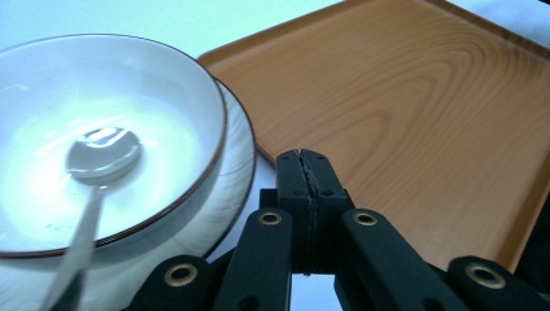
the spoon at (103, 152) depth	0.151m
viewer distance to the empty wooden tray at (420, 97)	0.262m
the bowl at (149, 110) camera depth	0.156m
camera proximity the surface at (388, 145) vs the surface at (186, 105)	the surface at (186, 105)
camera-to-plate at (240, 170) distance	0.162m
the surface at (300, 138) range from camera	0.213m
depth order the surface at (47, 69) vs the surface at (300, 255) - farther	the surface at (47, 69)
